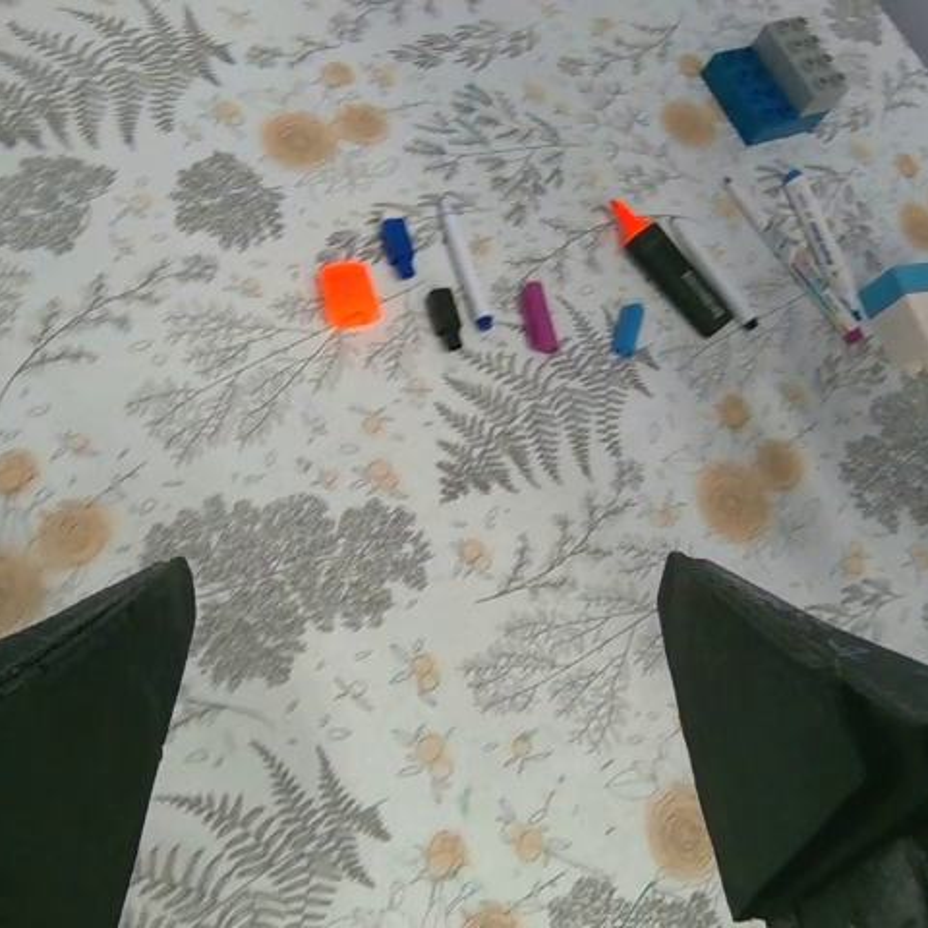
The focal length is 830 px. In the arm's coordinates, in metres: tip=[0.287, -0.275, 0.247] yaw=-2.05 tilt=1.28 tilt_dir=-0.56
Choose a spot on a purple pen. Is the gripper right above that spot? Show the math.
Purple pen: pixel (538, 318)
Where the gripper would land: (294, 721)
Offset right in the image ≈ 0.115 m
Offset up in the image ≈ 0.214 m
Image right, in the arm's axes = (cos(yaw), sin(yaw)) = (cos(-2.05), sin(-2.05)) = (-0.461, -0.887)
Image up, in the arm's axes = (-sin(yaw), cos(yaw)) = (0.887, -0.461)
Move = offset right × image right + offset up × image up = 0.115 × (-0.461, -0.887) + 0.214 × (0.887, -0.461) = (0.137, -0.201) m
New position = tip + move = (0.287, -0.275) + (0.137, -0.201) = (0.424, -0.476) m
Length of the move = √(0.137² + (-0.201)²) = 0.243 m
Lined up (within 0.02 m)? 0.243 ≥ 0.02, so no
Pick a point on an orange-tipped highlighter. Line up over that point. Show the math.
Orange-tipped highlighter: pixel (675, 275)
Where the gripper would land: (294, 721)
Offset right in the image ≈ 0.200 m
Offset up in the image ≈ 0.254 m
Image right, in the arm's axes = (cos(yaw), sin(yaw)) = (cos(-2.05), sin(-2.05)) = (-0.461, -0.887)
Image up, in the arm's axes = (-sin(yaw), cos(yaw)) = (0.887, -0.461)
Move = offset right × image right + offset up × image up = 0.200 × (-0.461, -0.887) + 0.254 × (0.887, -0.461) = (0.133, -0.294) m
New position = tip + move = (0.287, -0.275) + (0.133, -0.294) = (0.420, -0.569) m
Length of the move = √(0.133² + (-0.294)²) = 0.323 m
Lined up already (within 0.02 m)? 0.323 ≥ 0.02, so no
